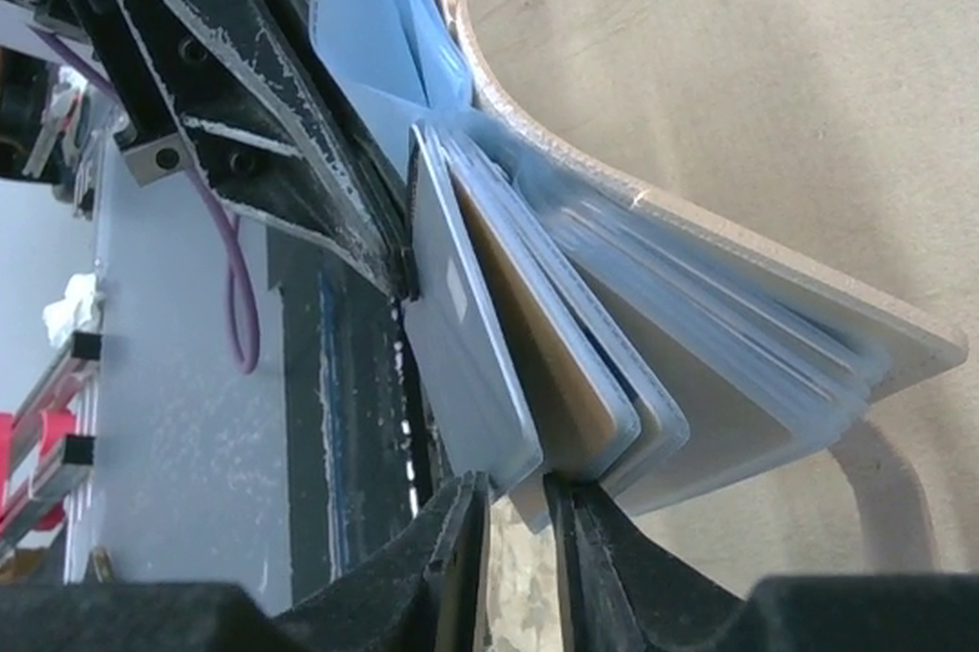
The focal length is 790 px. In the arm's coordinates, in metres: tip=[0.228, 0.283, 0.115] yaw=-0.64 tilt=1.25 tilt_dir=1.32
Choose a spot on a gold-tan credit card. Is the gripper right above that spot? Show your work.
Gold-tan credit card: pixel (547, 362)
Going straight down, the gripper lands at: (810, 532)
Offset right in the picture ≈ 0.026 m, after correcting for the viewing angle (in raw pixels, the point is left of the landing spot)
Offset up in the picture ≈ 0.019 m
Picture right, in the arm's axes = (cos(yaw), sin(yaw)) = (cos(-0.64), sin(-0.64)) = (0.802, -0.597)
Picture up, in the arm's axes = (-sin(yaw), cos(yaw)) = (0.597, 0.802)
Move = offset right × picture right + offset up × picture up = 0.026 × (0.802, -0.597) + 0.019 × (0.597, 0.802) = (0.032, 0.000) m
Goal = tip + move = (0.228, 0.283) + (0.032, 0.000) = (0.260, 0.283) m
Distance to move = √(0.032² + 0.000²) = 0.032 m
Lined up (within 0.02 m)? 0.032 ≥ 0.02, so no
